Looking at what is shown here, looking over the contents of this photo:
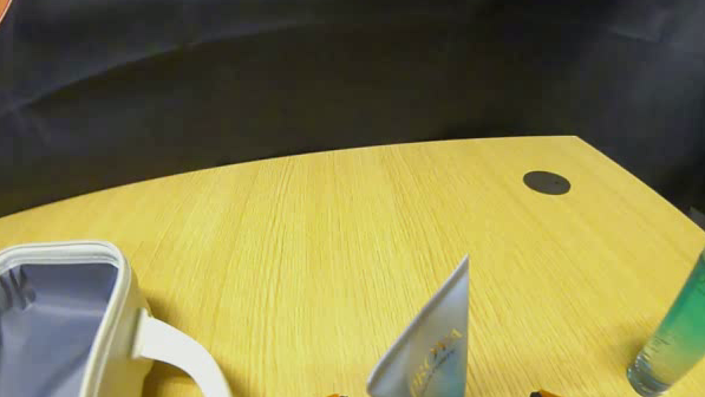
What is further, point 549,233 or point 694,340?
point 549,233

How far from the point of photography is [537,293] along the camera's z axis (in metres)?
0.221

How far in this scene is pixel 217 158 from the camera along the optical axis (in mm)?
453

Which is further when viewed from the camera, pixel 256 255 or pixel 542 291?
pixel 256 255

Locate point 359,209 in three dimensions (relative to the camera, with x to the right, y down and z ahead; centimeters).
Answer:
(0.6, 1.1, 33.7)

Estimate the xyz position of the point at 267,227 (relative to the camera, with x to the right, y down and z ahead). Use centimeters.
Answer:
(-7.7, 2.7, 32.8)

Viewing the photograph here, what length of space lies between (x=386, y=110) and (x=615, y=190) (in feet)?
0.931

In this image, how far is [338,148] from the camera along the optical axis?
0.464 metres

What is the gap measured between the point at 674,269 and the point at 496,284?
16.4 centimetres

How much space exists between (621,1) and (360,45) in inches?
13.85

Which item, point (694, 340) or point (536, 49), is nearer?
point (694, 340)

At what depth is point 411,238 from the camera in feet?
0.955

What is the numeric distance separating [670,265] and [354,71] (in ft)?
1.273

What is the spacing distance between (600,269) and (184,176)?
0.467m

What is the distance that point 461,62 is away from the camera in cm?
40.3

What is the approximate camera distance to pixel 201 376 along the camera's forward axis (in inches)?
6.27

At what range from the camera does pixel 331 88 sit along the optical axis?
41.6 cm

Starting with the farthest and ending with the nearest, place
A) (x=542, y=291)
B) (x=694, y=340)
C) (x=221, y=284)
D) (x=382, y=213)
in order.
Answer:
1. (x=382, y=213)
2. (x=221, y=284)
3. (x=542, y=291)
4. (x=694, y=340)

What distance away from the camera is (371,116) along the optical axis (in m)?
0.440

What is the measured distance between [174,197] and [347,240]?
233mm

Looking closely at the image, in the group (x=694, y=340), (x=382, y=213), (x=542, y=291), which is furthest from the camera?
(x=382, y=213)

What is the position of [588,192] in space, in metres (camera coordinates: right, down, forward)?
(0.241, -0.014, 0.332)

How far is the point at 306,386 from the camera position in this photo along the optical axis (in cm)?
18.2
